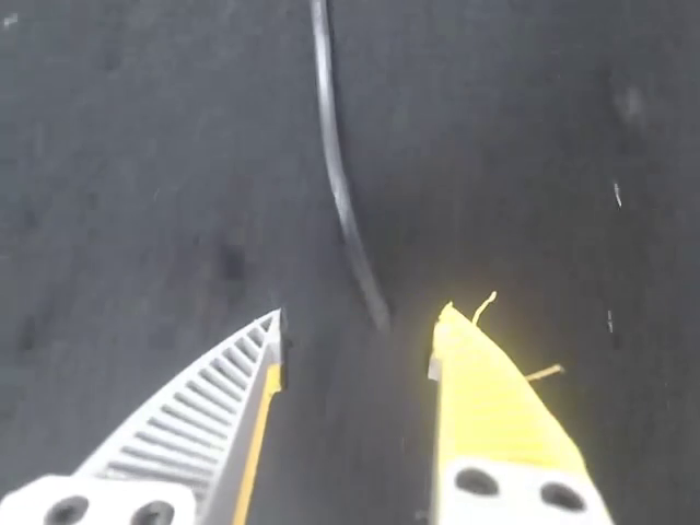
Query: Depth estimate for the spot at pixel (418, 205), please. [centimeters] Answer in a sentence.
Result: The camera's distance to the spot at pixel (418, 205) comes out to 14.9 centimetres.
Query: Tell me how far into the scene the spot at pixel (246, 43) sits, measured from the camera. [centimeters] Answer in a sentence.
Result: The spot at pixel (246, 43) has a depth from the camera of 13.8 centimetres.
Query: Camera-to-spot at pixel (626, 131) range (centimeters)? Answer in a sentence.
Result: The z-distance from the camera to the spot at pixel (626, 131) is 14.9 centimetres.
Query: If you stretched a string from the spot at pixel (664, 336) straight to the spot at pixel (626, 131), how long would it be (centimeters)? Answer in a sentence.
Result: The distance of the spot at pixel (664, 336) from the spot at pixel (626, 131) is about 6.8 centimetres.
Query: I need to know which of the spot at pixel (625, 171) and the spot at pixel (102, 502) is farther from the camera. Answer in a sentence.
Result: As for the spot at pixel (625, 171) and the spot at pixel (102, 502), the farther away is the spot at pixel (625, 171).
